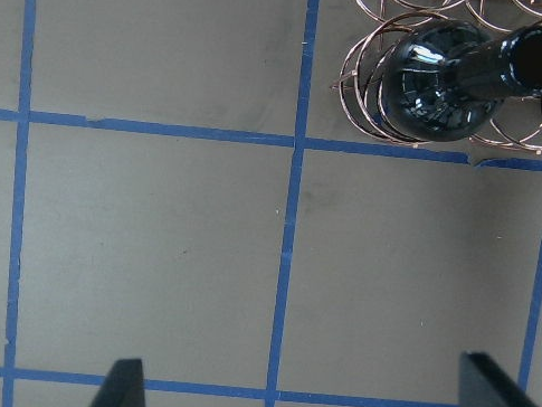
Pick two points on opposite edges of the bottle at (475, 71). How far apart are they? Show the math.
Real size ~ 6.0 cm
Edge pixels: (471, 134), (479, 29)
Size in the image = sqrt((479 - 471)**2 + (134 - 29)**2) = 105 px
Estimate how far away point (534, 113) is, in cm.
46.0
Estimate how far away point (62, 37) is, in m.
0.448
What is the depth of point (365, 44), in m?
0.388
